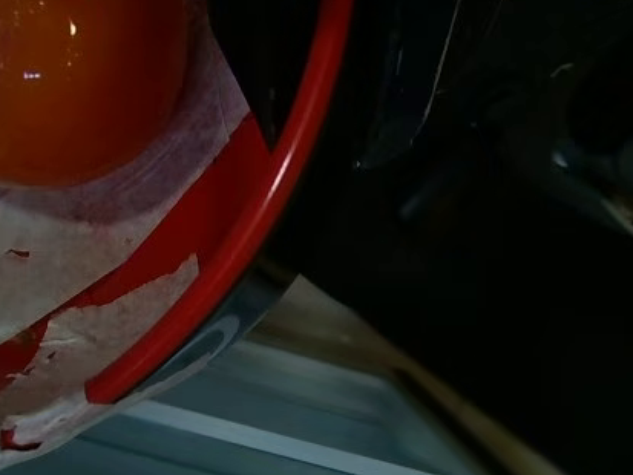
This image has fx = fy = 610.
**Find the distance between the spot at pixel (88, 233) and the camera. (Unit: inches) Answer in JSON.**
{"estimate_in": 5.1}

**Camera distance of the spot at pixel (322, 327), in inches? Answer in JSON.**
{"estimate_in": 26.2}

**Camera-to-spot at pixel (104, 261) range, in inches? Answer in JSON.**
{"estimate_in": 5.1}

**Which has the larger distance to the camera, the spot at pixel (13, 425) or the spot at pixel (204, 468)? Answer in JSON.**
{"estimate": "spot at pixel (204, 468)"}

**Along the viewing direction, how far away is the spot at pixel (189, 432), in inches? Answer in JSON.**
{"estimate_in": 14.2}

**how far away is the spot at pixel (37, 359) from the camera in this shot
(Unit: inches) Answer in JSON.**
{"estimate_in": 4.4}

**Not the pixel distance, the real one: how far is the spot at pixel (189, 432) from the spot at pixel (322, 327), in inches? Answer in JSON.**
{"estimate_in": 12.4}

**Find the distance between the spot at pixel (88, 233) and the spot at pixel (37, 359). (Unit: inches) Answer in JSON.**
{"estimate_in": 1.2}

